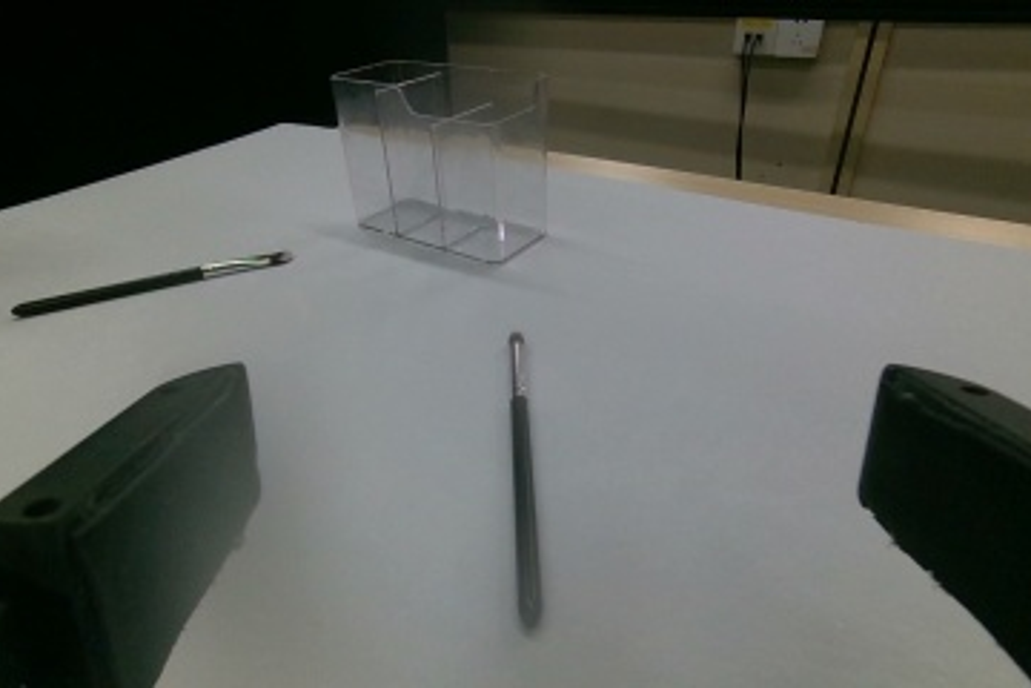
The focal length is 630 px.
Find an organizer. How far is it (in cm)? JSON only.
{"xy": [439, 121], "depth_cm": 34.5}
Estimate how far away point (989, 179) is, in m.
1.257
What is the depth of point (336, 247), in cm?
41.1
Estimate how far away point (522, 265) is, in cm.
37.6
